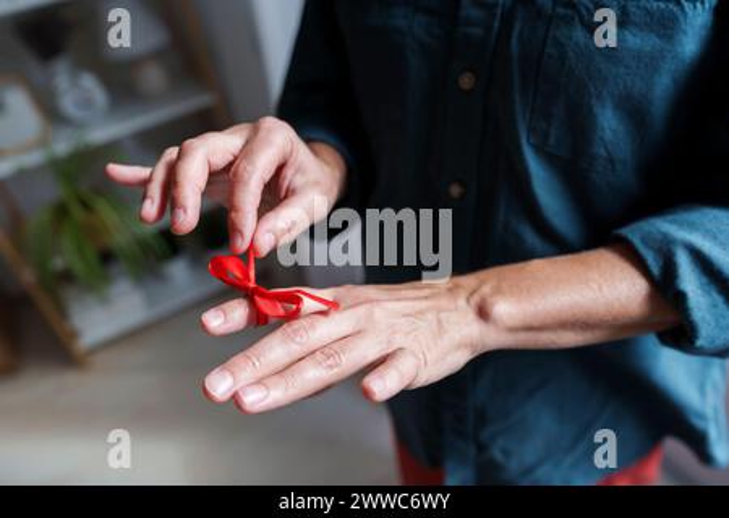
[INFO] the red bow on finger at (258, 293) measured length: 7.5 cm
